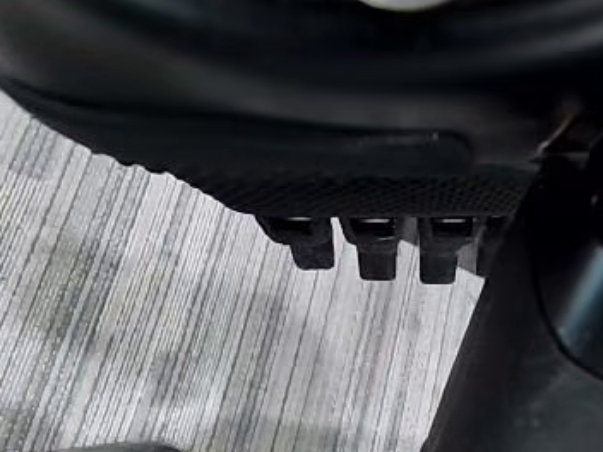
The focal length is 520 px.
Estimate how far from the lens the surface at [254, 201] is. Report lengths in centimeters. around 9.3 cm
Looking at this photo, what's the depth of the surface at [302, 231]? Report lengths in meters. around 0.124 m
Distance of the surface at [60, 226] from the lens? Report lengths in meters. around 0.623 m
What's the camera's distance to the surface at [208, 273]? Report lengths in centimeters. around 63.4 cm
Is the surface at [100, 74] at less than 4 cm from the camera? no
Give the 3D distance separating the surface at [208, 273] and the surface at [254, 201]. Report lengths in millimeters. around 553 mm
